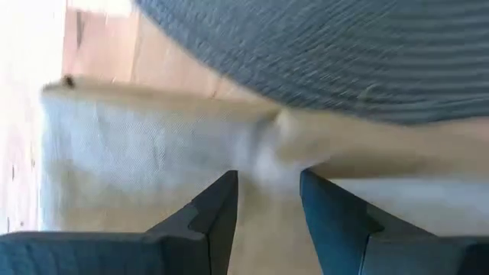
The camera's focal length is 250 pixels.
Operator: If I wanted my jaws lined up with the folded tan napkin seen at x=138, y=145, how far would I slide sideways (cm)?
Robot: Approximately 6.9 cm to the left.
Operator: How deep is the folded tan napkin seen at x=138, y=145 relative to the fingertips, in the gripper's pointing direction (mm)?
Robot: 28 mm ahead.
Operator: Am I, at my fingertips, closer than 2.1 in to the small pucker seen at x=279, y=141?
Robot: yes
